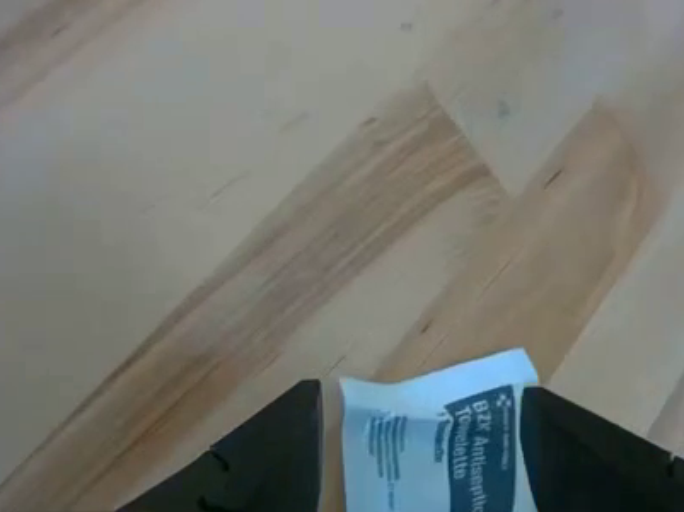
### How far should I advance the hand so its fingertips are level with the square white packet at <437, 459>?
Around 2.2 centimetres to go.

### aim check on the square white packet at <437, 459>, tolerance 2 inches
Yep

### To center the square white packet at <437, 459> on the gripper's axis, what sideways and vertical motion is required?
Go 0.5 centimetres to the right and 2.7 centimetres down.

